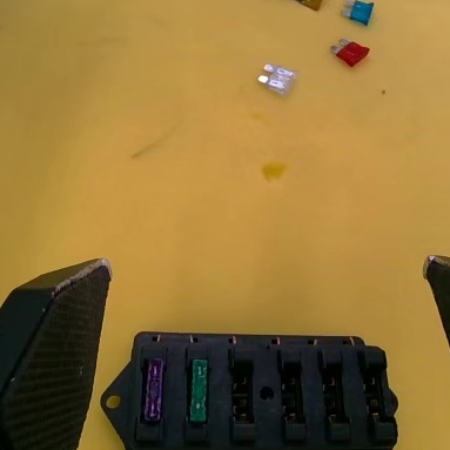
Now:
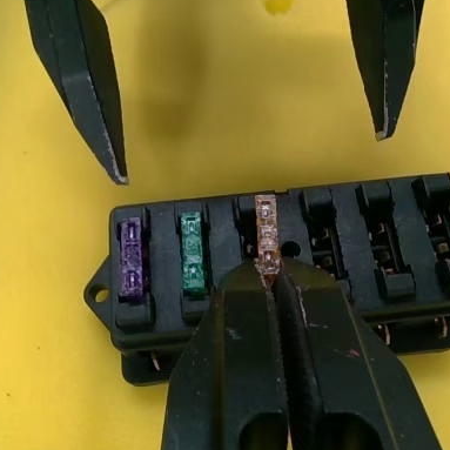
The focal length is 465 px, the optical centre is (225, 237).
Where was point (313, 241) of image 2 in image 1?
[282, 386]
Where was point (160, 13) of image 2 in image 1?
[181, 164]
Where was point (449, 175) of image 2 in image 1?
[383, 352]
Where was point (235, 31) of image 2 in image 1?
[238, 189]
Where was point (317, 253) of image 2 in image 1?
[285, 395]
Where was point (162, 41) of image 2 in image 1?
[180, 189]
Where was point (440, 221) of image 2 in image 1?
[373, 382]
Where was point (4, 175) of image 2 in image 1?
hidden
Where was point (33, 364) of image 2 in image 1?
out of view
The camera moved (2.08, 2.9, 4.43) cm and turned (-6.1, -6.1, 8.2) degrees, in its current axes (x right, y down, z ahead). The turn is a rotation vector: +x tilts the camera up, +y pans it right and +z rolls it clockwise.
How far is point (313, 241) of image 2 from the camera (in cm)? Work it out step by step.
In image 1: (282, 386)
Lens distortion: small
Without the rotation = (282, 386) rotated by (6.1, 6.1, -8.2) degrees = (348, 323)
Shift in y = 323 - 241 = 82 px
Pixels from centre = 323 - 237 = 86 px
Depth = (focal length * move down - pixels from centre * move ahead) / shift = (465 * 2.9 - 86 * 4.43) / 82 = (1348.5 - 380.98) / 82 = 967.52 / 82 = 11.8 cm
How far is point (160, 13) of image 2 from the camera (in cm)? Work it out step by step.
In image 1: (181, 164)
Lens distortion: small
Without the rotation = (181, 164) rotated by (6.1, 6.1, -8.2) degrees = (216, 117)
Shift in y = 117 - 13 = 104 px
Pixels from centre = 117 - 237 = -120 px
Depth = (focal length * move down - pixels from centre * move ahead) / shift = (465 * 2.9 - (-120) * 4.43) / 104 = (1348.5 - (-531.6)) / 104 = 1880.1 / 104 = 18.1 cm
